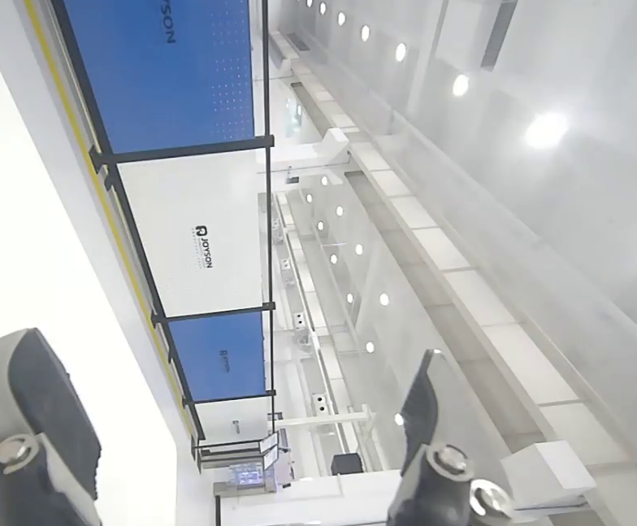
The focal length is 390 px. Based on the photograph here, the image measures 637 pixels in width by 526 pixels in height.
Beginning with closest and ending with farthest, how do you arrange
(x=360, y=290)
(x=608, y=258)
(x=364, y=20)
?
1. (x=608, y=258)
2. (x=360, y=290)
3. (x=364, y=20)

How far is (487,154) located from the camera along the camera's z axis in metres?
6.36

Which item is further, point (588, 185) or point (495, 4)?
point (495, 4)

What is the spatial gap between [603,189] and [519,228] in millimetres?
983

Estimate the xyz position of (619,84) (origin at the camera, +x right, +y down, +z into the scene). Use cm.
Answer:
(312.7, -184.0, 504.9)

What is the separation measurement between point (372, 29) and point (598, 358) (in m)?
7.05

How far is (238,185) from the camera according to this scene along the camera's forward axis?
2.34 meters

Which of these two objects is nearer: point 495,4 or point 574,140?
point 574,140

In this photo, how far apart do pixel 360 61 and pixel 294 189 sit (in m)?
2.77

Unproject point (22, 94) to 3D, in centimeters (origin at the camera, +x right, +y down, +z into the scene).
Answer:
(-126.1, -72.7, 148.0)

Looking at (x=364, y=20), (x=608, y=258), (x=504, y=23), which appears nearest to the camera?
(x=608, y=258)

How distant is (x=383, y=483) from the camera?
15.610ft

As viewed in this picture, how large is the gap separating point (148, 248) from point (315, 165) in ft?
17.68

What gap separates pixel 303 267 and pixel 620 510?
6.31 metres

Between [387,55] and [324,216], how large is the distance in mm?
3083

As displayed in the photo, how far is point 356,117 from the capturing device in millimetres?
8801

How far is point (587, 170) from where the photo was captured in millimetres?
5264

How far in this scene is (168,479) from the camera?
744mm

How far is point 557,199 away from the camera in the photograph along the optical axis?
5523mm

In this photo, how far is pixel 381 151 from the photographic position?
8.01 m

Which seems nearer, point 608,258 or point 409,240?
point 608,258

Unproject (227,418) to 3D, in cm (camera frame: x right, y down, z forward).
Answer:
(-97.3, 168.6, 364.6)

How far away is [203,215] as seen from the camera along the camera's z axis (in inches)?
93.23
